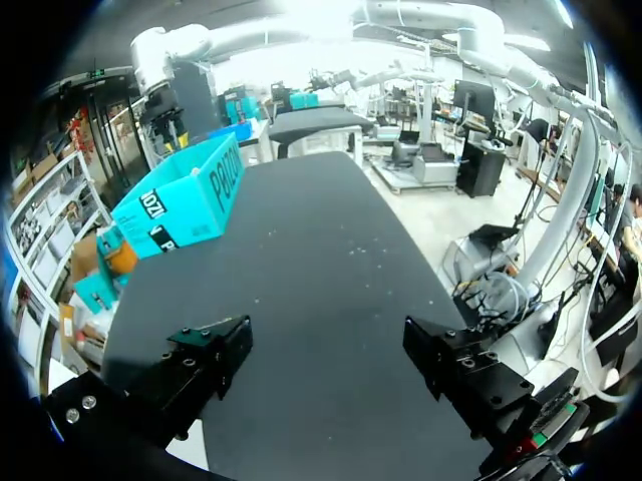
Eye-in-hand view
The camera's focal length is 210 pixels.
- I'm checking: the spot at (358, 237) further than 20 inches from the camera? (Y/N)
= N
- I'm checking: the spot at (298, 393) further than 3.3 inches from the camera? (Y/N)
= Y
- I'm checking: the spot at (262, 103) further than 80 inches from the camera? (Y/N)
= Y
